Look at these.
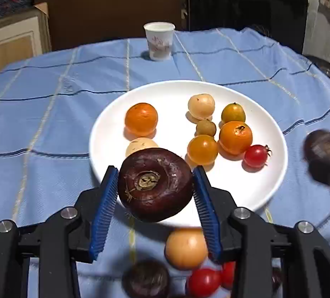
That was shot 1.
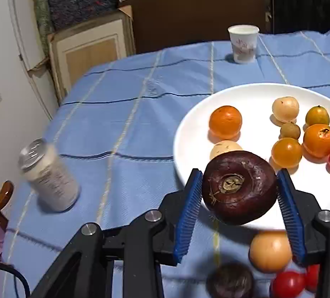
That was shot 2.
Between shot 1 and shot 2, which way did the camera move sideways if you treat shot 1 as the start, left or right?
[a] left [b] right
[a]
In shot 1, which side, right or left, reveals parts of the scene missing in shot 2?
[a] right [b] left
[a]
